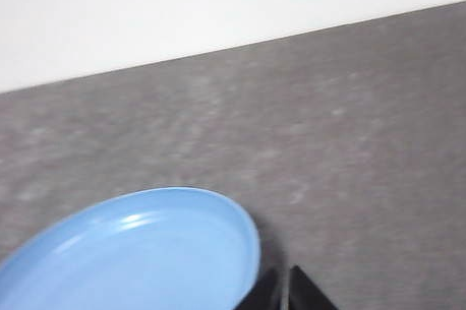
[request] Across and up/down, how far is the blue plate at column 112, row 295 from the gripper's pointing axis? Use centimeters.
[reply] 11.5 cm to the left, 11.7 cm down
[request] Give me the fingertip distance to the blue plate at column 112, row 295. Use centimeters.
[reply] around 22.6 cm
